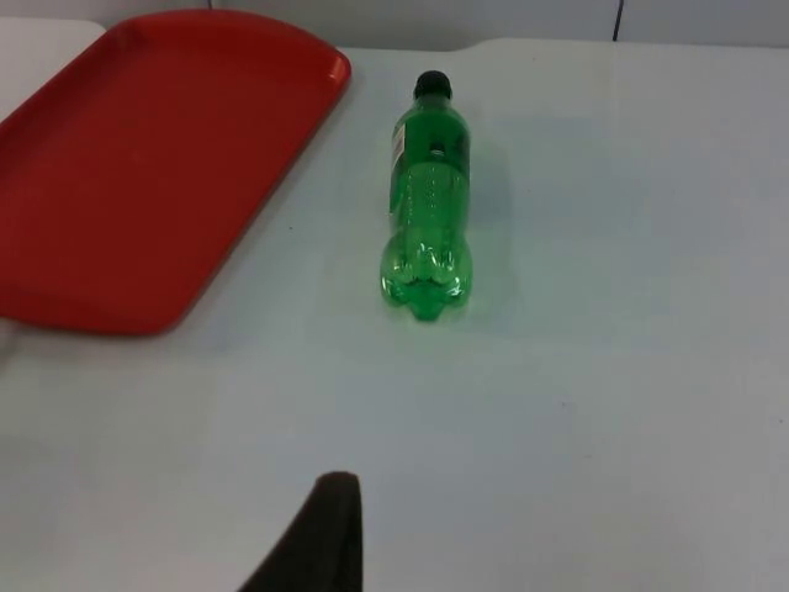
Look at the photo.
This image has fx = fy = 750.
Assuming the axes x right, y down, z forward, what is the location of the bottle in millimetres relative to the camera?
=> (21, -35, 474)
